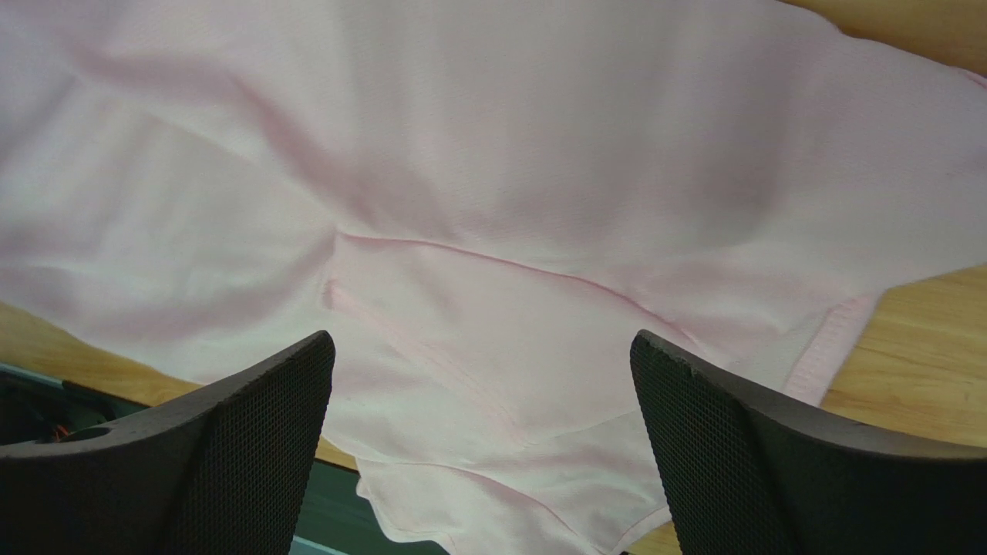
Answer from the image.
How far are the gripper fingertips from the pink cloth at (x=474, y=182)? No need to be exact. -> 3 in
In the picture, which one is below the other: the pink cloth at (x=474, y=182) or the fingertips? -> the fingertips
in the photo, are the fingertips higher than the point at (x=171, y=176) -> no
